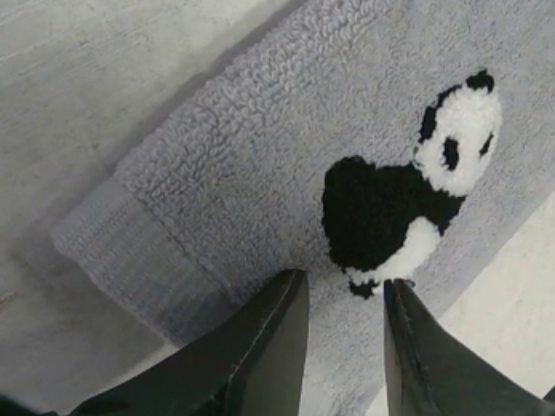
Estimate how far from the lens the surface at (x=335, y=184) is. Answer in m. 0.149 m
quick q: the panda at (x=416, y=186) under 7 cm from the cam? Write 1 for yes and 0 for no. 0
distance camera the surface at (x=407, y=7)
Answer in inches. 5.5 in
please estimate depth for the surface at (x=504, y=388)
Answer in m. 0.078 m
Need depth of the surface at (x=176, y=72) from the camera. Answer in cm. 11.8 cm
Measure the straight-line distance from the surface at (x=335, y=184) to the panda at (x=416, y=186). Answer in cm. 3.0 cm
